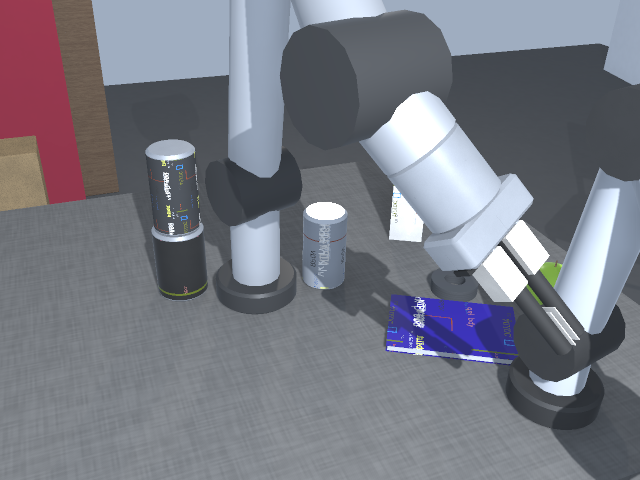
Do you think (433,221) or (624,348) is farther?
(624,348)

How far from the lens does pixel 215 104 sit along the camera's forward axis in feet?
15.140

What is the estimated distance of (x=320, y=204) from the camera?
0.992 m

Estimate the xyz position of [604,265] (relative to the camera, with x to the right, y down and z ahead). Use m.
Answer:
(0.290, 0.026, 0.668)

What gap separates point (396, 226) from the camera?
113.4cm

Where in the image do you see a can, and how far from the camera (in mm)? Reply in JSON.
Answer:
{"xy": [180, 265], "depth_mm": 940}

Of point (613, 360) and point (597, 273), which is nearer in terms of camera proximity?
point (597, 273)

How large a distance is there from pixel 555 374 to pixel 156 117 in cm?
398.4

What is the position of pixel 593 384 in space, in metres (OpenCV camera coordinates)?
(0.329, 0.174, 0.789)

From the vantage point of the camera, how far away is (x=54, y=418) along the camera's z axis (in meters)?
0.769

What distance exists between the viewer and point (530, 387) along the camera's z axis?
0.782 meters

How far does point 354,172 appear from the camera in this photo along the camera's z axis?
1.393 m

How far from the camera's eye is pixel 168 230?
0.914m

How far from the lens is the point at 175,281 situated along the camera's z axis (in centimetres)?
95.3

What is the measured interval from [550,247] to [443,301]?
0.930 feet

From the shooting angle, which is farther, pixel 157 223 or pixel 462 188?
pixel 157 223

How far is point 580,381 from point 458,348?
0.545 ft

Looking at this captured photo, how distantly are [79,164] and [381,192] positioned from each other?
2.207 m
